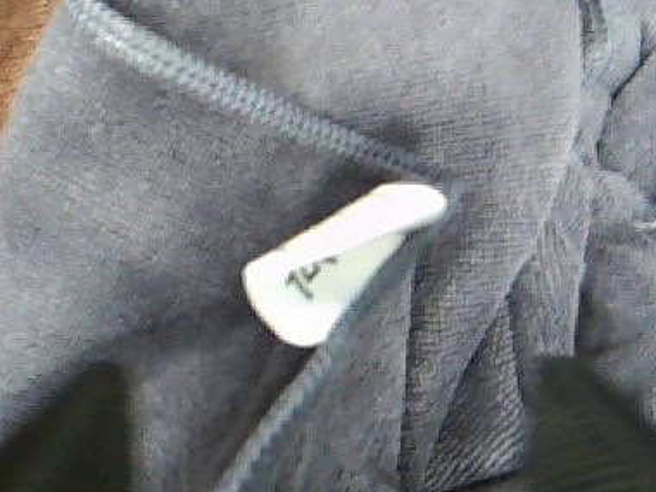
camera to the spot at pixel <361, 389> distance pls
15.0 cm.
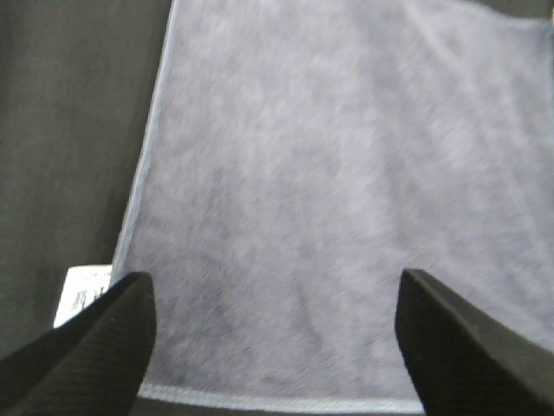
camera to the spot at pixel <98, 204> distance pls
22.7 cm.
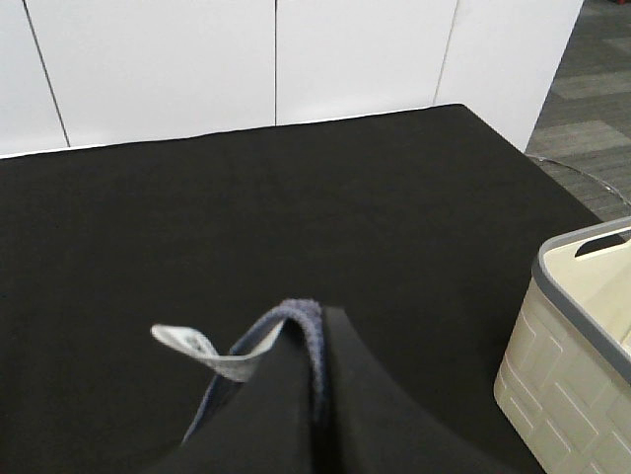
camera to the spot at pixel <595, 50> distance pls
352.4 cm.
